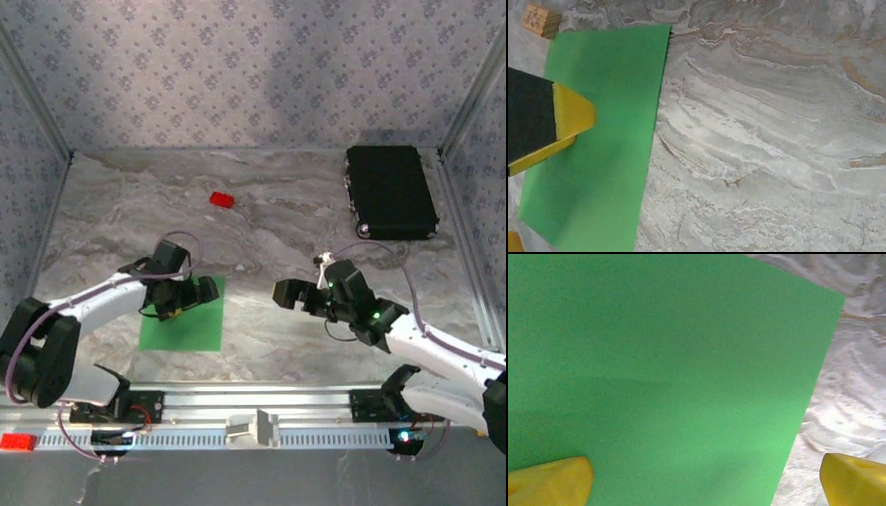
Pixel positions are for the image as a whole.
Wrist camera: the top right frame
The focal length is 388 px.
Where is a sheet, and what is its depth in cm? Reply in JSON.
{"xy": [595, 161], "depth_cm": 31.7}
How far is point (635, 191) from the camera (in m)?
0.276
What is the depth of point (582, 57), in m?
0.356
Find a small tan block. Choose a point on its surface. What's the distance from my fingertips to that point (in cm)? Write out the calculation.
Where the fingertips would meet: pixel (714, 248), depth ≈ 9.3 cm
Small tan block: pixel (541, 20), depth ≈ 39.9 cm
Ahead = object depth − fingertip depth = 39.9 − 9.3 = 30.6 cm
Right of the fingertips ≈ -17.7 cm
Down from the fingertips ≈ -12.1 cm
Distance = √(ahead² + right² + down²) = √(30.6² + (-17.7)² + (-12.1)²) = 37.4 cm
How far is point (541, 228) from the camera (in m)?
0.363
